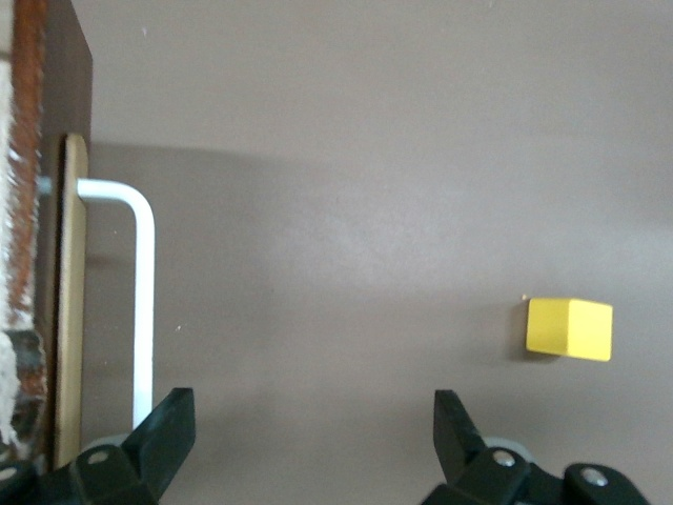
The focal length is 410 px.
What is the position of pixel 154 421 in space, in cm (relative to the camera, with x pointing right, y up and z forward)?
(-5.7, -5.0, 12.4)

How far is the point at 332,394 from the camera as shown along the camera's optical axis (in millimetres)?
337

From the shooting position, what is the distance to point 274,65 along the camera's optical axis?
1.150 feet

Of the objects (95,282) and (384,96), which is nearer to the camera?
(95,282)

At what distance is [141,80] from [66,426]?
0.874 feet

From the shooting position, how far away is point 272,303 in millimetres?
332

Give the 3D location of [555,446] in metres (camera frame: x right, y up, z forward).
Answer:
(0.207, -0.182, 0.388)

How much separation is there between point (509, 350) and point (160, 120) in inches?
14.46

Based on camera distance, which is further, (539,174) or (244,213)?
(539,174)

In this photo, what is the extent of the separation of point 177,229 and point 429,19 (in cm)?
31.2

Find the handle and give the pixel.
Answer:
(142,294)

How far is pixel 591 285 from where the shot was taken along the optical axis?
417 millimetres

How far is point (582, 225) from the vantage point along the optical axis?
42.1cm

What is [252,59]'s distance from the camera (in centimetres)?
34.6

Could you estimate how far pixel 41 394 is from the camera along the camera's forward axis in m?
0.139

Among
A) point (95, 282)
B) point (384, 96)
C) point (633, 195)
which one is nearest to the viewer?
point (95, 282)

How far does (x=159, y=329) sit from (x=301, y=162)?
176 mm

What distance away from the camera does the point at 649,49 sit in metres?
0.472
